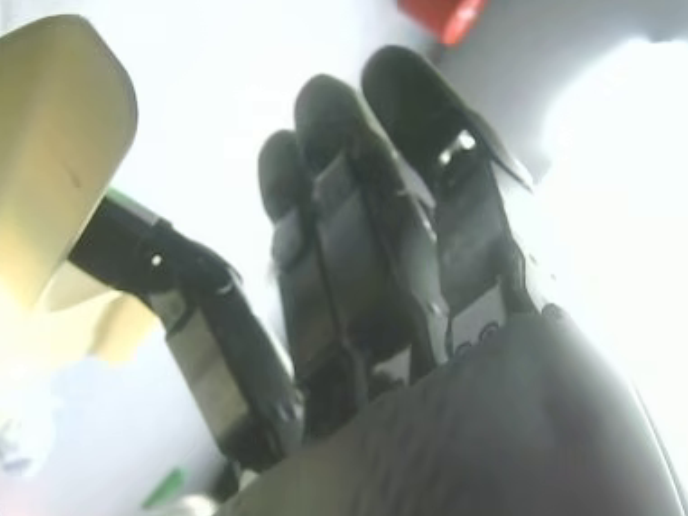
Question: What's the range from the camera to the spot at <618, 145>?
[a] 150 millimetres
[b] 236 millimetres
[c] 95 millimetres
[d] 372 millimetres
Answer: d

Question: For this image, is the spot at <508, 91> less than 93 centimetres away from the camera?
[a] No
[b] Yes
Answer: b

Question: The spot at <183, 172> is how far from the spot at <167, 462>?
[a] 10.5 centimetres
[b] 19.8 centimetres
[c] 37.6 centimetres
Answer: c

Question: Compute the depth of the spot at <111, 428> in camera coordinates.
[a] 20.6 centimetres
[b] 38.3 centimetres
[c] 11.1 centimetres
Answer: b

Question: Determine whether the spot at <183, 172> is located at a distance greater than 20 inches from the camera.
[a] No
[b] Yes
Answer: a

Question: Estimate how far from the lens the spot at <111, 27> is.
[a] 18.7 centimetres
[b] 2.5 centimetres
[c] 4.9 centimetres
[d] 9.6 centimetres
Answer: a

